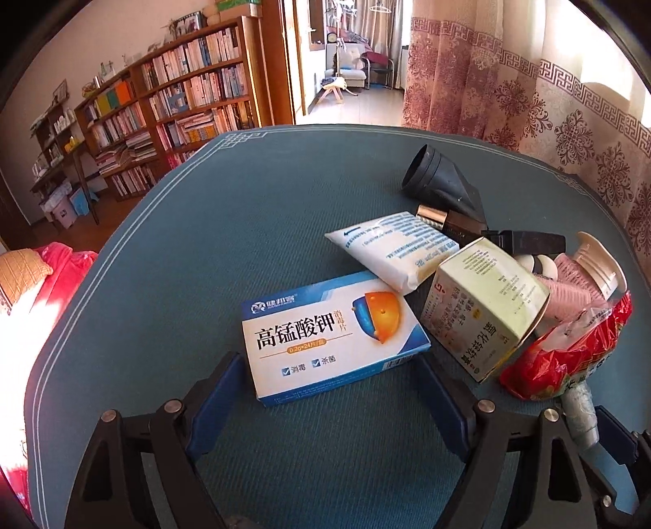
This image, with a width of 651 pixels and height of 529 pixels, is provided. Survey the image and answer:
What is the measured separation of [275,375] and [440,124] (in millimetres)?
720

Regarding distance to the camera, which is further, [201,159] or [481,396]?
[201,159]

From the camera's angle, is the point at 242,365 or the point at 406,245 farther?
the point at 406,245

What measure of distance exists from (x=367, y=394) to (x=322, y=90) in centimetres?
382.0

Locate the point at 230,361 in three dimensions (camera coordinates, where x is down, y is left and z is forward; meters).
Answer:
(0.033, 0.043, 0.101)

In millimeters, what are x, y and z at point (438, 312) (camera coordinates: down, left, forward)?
(13, -54, 114)

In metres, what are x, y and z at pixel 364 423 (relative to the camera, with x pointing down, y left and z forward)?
(0.063, -0.016, 0.101)

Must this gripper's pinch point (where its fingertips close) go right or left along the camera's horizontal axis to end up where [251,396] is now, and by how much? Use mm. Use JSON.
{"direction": "left", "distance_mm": 38}

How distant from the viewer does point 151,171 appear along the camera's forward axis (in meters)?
1.414

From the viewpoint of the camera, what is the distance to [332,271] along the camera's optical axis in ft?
0.524

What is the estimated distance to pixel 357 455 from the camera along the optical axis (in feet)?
0.303

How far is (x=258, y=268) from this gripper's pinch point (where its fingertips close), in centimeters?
7.5

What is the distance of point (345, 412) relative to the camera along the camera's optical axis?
0.345 ft

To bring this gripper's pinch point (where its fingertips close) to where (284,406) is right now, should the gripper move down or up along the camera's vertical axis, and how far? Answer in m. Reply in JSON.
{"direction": "down", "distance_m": 0.023}

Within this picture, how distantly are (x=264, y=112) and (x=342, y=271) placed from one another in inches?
59.99

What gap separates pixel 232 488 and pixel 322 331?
0.091 m

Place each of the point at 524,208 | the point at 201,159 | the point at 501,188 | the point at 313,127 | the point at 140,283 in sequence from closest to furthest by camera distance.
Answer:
the point at 140,283 → the point at 524,208 → the point at 501,188 → the point at 201,159 → the point at 313,127

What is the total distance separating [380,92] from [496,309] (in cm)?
441.4

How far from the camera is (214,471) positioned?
86mm

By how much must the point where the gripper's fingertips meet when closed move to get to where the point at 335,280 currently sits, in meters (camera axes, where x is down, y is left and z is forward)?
(-0.038, -0.003, 0.003)

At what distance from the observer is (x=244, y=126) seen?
1225 mm

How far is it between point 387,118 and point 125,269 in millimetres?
2861

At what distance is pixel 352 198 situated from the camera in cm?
21.2

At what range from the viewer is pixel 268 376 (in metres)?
0.101

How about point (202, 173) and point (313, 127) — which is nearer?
point (202, 173)

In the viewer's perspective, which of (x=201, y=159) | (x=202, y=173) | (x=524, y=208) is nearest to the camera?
(x=524, y=208)

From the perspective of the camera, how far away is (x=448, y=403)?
0.074m
